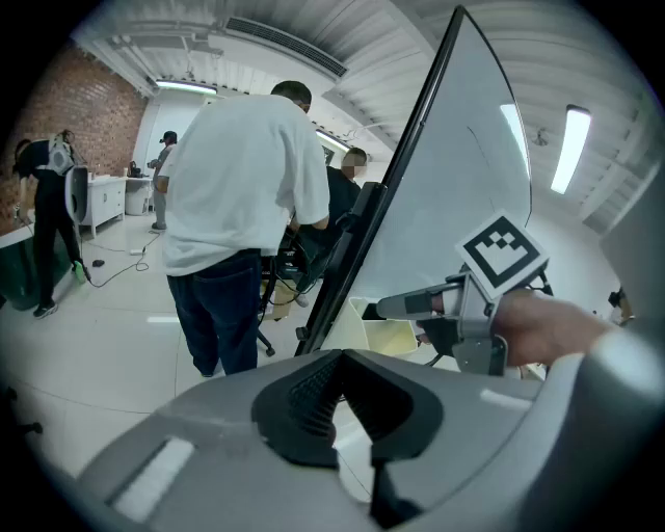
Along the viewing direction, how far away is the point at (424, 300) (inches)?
5.7
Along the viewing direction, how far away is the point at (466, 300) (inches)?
3.9
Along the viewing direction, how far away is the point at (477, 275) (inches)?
3.5
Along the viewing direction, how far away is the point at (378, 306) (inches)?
8.0
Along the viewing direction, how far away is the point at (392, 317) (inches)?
7.2
